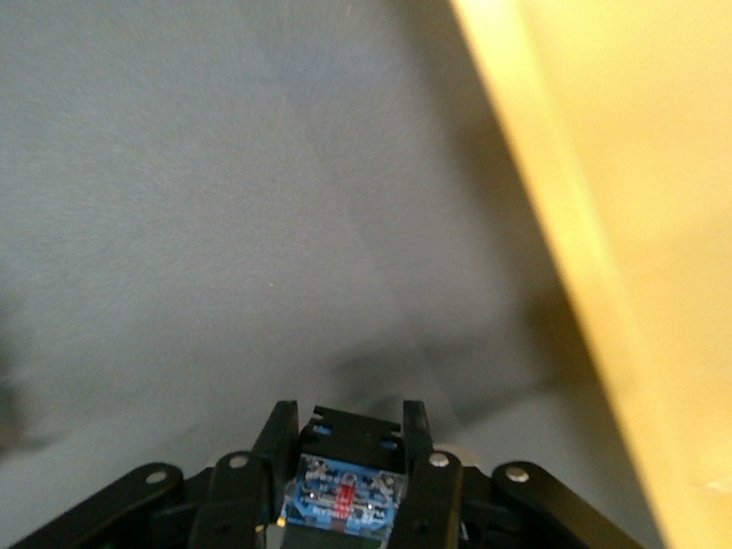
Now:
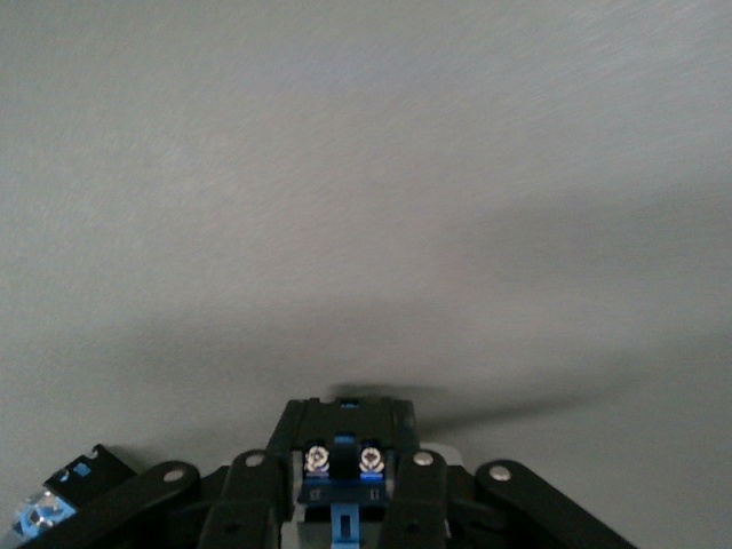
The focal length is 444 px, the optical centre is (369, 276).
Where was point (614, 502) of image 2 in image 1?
[202, 335]
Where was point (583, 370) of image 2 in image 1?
[118, 210]
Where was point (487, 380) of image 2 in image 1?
[33, 242]
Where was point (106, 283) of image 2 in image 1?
out of view
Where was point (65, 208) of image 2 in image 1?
out of view
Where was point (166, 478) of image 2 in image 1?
on the gripper
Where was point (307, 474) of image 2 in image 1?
moved
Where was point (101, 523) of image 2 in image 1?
on the gripper
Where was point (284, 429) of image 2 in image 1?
on the gripper
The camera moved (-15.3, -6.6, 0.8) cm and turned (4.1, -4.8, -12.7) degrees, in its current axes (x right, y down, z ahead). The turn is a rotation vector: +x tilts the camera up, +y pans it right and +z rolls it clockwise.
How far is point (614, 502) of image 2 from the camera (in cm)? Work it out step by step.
Match in image 1: (202, 335)
Lens distortion: small
With the camera's turn undone = (202, 335) rotated by (-4.1, 4.8, 12.7) degrees = (230, 332)
Shift in x = 230 - 614 = -384 px
Pixels from centre = 230 - 369 = -139 px
Depth = (focal length * move right - pixels from centre * move ahead) / shift = (444 * (-15.3) - (-139) * 0.8) / (-384) = (-6793.2 - (-111.2)) / (-384) = -6682 / (-384) = 17.4 cm
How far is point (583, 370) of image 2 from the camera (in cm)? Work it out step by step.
Match in image 1: (118, 210)
Lens distortion: small
With the camera's turn undone = (118, 210) rotated by (-4.1, 4.8, 12.7) degrees = (183, 197)
Shift in x = 183 - 583 = -400 px
Pixels from centre = 183 - 369 = -186 px
Depth = (focal length * move right - pixels from centre * move ahead) / shift = (444 * (-15.3) - (-186) * 0.8) / (-400) = (-6793.2 - (-148.8)) / (-400) = -6644.4 / (-400) = 16.6 cm
